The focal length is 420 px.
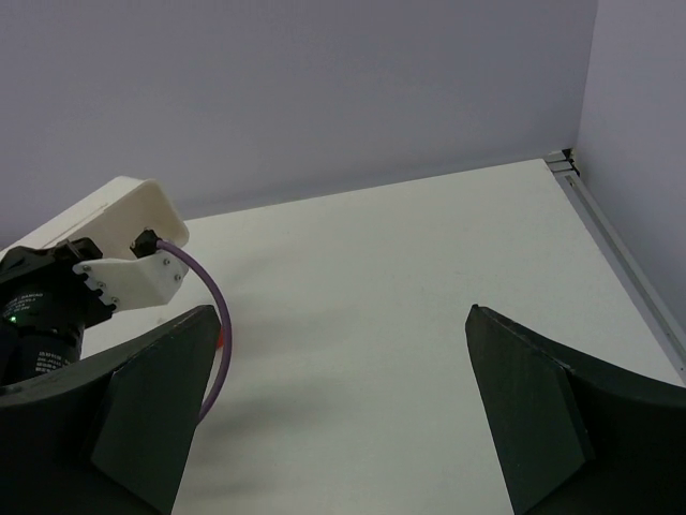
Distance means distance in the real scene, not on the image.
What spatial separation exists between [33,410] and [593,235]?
2.104 feet

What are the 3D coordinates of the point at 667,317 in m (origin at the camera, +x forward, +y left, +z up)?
(0.472, -0.371, -0.069)

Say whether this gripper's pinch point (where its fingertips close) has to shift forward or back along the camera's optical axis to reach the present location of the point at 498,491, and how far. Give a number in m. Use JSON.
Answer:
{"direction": "forward", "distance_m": 0.210}

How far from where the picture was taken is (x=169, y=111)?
0.700 m

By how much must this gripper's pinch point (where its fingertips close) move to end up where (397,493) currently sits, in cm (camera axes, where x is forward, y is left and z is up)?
(22.9, -5.2, -19.3)

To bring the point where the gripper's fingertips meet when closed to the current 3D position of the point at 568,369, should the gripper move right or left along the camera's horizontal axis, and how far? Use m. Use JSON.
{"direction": "right", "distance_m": 0.046}

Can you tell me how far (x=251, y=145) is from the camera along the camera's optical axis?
73.8 cm

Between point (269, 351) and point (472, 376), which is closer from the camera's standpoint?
point (472, 376)

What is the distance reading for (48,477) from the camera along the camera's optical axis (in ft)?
0.219

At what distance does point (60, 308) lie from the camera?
307mm

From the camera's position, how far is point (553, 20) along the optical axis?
57.8cm

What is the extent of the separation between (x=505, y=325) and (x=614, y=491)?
0.052 meters

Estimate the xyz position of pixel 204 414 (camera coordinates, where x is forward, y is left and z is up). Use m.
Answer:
(0.480, 0.154, -0.181)

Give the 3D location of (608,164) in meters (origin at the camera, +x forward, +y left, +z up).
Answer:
(0.596, -0.384, 0.130)

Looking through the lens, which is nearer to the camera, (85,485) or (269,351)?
(85,485)

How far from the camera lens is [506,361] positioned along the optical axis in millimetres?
110

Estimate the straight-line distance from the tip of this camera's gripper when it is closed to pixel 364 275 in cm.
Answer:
44.0

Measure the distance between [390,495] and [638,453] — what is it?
0.367 meters

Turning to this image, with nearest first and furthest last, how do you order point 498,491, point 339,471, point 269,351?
point 498,491
point 339,471
point 269,351

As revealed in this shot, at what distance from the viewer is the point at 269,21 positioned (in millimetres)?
596

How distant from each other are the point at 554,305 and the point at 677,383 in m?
0.130

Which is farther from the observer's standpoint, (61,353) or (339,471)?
(339,471)

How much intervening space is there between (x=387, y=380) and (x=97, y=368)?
402 mm

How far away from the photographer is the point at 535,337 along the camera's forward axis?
0.351 ft

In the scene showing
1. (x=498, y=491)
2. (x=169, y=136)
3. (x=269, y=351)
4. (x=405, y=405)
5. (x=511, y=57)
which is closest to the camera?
(x=498, y=491)

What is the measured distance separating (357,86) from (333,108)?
0.053m

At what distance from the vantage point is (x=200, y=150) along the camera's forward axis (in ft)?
2.460
